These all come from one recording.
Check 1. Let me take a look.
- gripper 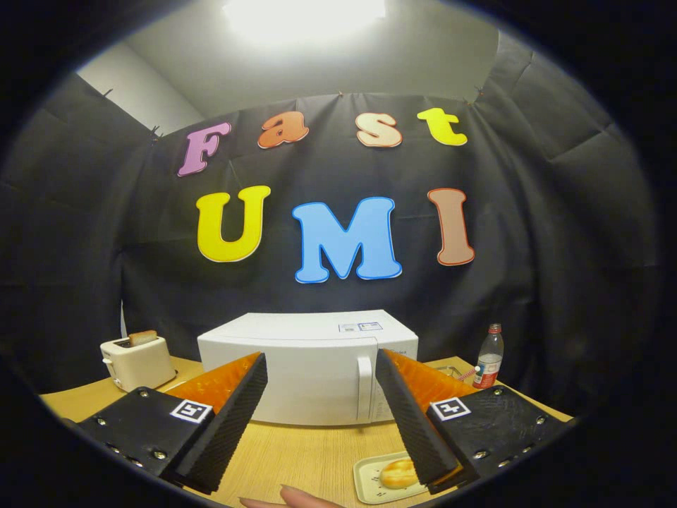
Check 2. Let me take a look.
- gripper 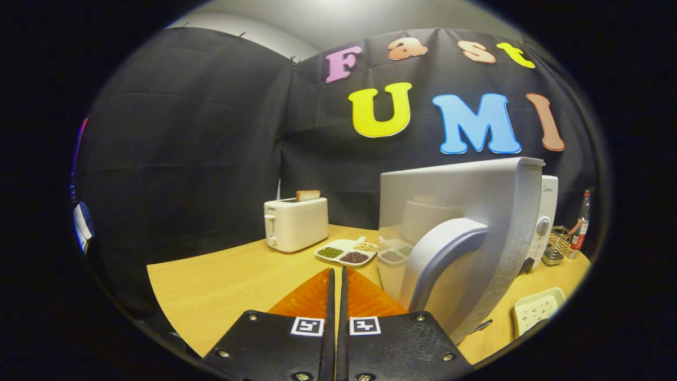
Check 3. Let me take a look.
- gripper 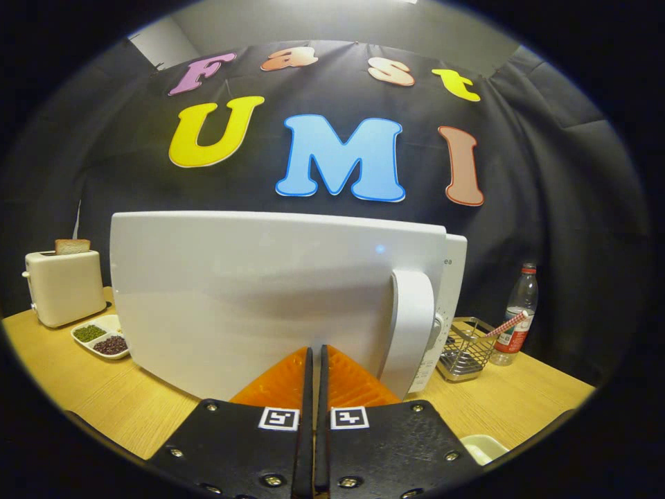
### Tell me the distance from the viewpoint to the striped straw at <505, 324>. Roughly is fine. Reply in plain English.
Its depth is about 232 mm.

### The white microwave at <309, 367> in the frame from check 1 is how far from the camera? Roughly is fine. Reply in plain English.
Close to 332 mm.

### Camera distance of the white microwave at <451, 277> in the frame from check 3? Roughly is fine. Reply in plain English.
Its depth is about 204 mm.

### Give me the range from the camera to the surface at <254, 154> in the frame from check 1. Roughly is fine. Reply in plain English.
825 mm or so.

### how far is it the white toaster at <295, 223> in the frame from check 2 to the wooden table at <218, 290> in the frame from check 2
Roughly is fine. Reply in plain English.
Roughly 299 mm in a straight line.

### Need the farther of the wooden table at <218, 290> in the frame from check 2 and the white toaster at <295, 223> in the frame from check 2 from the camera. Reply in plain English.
It's the white toaster.

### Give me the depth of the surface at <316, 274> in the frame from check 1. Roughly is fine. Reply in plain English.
Depth: 719 mm.

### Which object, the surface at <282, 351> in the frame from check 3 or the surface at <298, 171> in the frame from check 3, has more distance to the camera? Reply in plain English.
The surface at <298, 171> in the frame from check 3 is more distant.

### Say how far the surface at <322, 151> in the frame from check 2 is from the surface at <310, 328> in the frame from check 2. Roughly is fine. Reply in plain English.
Around 874 mm.

